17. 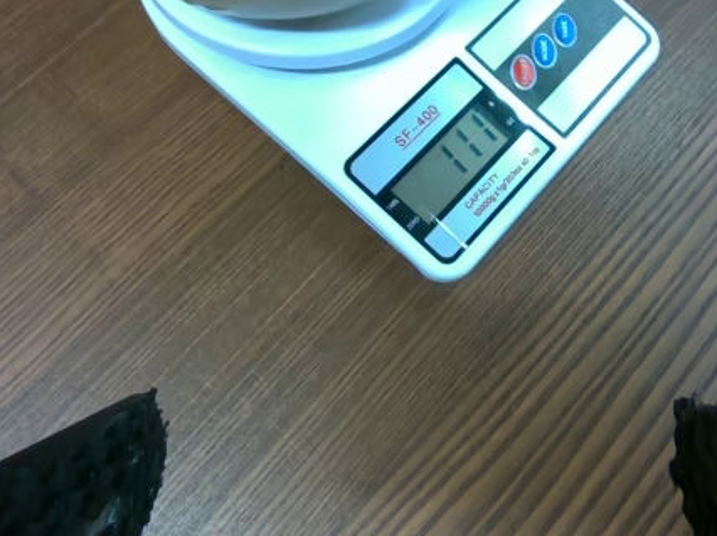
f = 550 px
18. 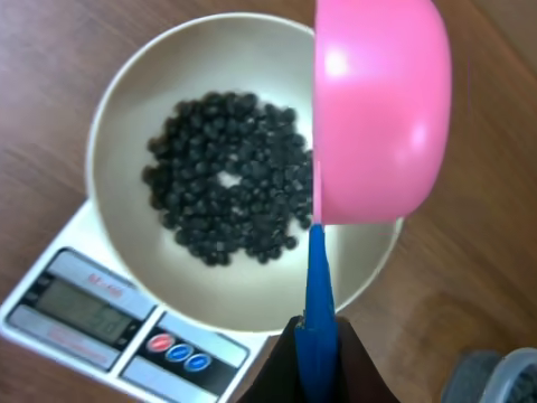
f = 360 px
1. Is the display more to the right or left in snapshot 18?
left
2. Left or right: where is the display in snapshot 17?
right
